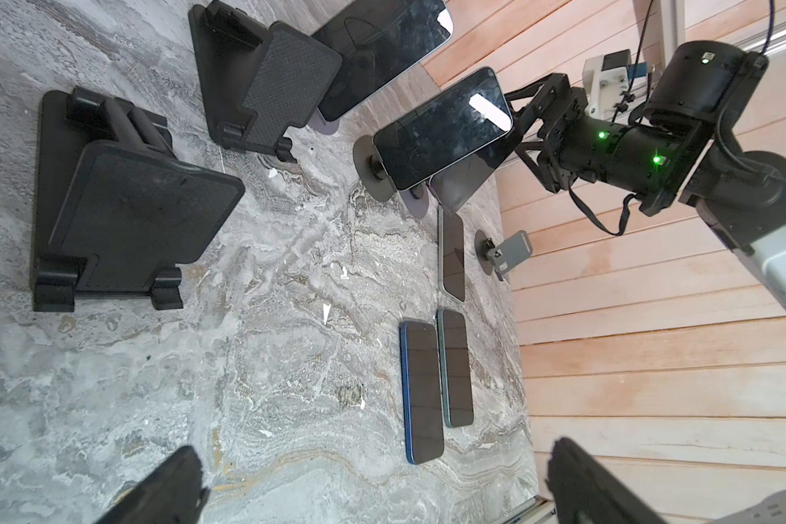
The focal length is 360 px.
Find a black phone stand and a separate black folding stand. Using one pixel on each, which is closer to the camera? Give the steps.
Black phone stand: at (268, 71), depth ≈ 26.2 cm
Separate black folding stand: at (131, 210), depth ≈ 16.9 cm
Compare the depths: 16.9 < 26.2
Closer to the camera: separate black folding stand
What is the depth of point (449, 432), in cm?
47.0
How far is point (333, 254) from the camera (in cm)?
37.6
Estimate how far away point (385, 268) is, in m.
0.440
